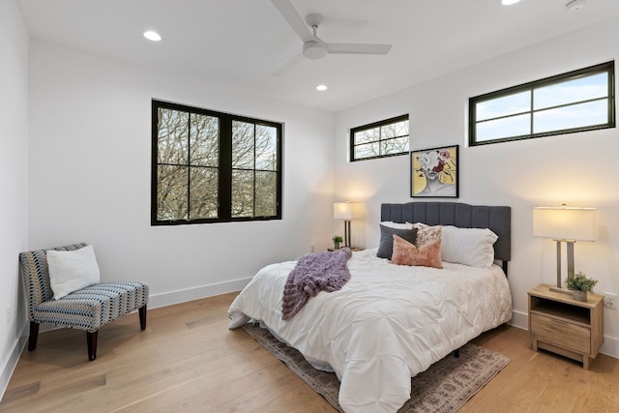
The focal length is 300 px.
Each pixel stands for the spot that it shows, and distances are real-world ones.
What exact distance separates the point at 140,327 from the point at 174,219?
1257 mm

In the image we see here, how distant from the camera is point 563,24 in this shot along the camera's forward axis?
8.39 feet

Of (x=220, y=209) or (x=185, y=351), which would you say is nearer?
(x=185, y=351)

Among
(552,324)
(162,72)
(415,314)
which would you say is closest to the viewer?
(415,314)

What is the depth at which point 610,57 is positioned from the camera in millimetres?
2479

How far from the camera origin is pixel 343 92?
13.7 feet

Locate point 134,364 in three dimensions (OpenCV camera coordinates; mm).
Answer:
(-1347, 1216, 2311)

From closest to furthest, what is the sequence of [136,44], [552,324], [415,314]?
[415,314]
[552,324]
[136,44]

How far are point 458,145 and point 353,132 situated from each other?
185 cm

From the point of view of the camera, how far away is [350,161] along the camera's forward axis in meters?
4.91

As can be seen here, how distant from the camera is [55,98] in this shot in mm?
2867

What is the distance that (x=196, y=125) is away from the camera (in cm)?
381

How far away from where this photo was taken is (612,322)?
2465mm

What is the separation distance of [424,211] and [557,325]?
66.1 inches

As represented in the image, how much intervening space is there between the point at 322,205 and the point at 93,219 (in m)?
3.13

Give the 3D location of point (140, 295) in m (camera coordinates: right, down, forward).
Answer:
(-1.58, 0.83, 2.80)

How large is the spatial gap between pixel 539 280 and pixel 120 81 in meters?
4.72

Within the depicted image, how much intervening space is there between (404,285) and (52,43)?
389cm

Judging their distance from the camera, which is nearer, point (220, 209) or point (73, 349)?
point (73, 349)

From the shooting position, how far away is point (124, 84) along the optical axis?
3.24 meters

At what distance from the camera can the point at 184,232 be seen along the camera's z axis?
3.68 metres

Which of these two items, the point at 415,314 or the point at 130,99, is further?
the point at 130,99

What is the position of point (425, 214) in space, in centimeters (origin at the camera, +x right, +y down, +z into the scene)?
(142, 10, 368)
